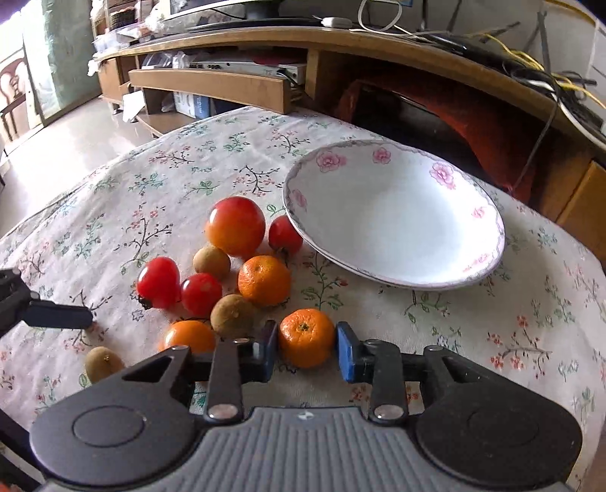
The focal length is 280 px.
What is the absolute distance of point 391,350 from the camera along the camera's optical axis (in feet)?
0.297

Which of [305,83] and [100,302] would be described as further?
[305,83]

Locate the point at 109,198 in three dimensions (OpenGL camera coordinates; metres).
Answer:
(-0.206, 0.068, -0.239)

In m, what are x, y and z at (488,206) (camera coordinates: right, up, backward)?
(0.160, 0.050, -0.206)

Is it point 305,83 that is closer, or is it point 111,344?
point 111,344

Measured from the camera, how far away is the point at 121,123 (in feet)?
4.110

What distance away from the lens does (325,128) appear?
1.169ft

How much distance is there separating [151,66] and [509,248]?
0.909 meters

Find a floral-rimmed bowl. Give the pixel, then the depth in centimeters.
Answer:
(489, 212), 20.3 centimeters

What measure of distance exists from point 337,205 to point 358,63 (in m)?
0.337

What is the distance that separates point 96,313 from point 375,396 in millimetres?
200

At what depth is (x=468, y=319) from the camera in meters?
0.171

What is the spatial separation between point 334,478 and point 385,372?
0.042 m

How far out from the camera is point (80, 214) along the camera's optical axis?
0.222 meters

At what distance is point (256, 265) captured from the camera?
0.554 feet

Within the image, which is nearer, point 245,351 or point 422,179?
point 245,351

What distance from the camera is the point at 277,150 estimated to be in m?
0.308

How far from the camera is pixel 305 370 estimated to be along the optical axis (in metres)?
0.153
